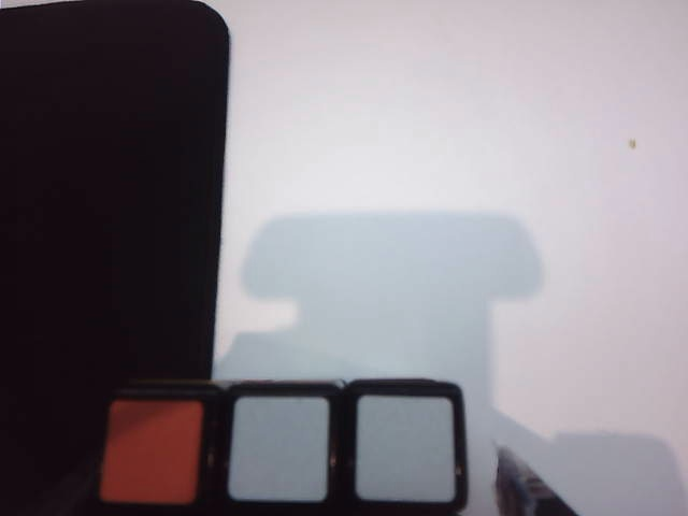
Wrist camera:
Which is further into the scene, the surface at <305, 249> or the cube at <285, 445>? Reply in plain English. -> Looks like the surface at <305, 249>.
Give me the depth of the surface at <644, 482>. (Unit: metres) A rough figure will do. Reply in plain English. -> The surface at <644, 482> sits about 0.13 metres away.
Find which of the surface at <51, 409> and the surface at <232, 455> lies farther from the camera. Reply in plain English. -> The more distant is the surface at <51, 409>.
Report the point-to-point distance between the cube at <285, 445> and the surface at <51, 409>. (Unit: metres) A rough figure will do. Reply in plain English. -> Best guess: 0.09 metres.
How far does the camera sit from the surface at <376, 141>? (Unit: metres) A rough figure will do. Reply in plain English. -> It's roughly 0.15 metres from the lens.
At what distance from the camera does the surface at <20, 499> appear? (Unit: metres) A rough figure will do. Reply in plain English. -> Estimated at 0.13 metres.
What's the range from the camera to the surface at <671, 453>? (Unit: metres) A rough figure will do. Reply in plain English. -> 0.13 metres or so.
